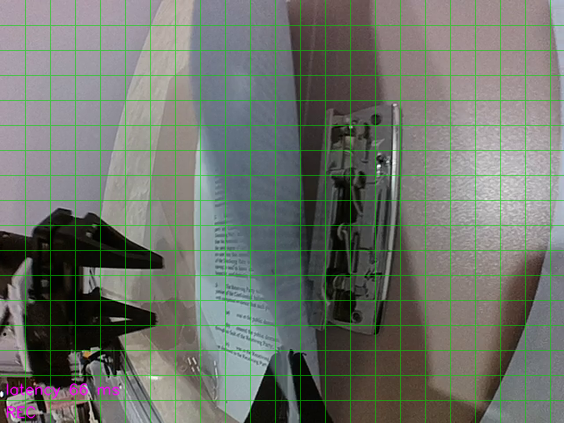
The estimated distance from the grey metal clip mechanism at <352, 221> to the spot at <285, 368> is 2.7 in.
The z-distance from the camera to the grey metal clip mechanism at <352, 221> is 5.0 in.
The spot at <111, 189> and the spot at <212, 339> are 16.8 in apart.
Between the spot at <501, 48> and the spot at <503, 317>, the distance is 4.0 in.
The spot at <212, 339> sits 7.8 in from the camera.
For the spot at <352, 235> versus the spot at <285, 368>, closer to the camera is the spot at <285, 368>.
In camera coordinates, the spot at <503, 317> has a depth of 3.1 in.
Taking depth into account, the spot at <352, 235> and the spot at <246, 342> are 3.9 in apart.
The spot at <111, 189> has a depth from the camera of 19.7 in.
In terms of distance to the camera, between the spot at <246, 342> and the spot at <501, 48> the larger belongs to the spot at <246, 342>.
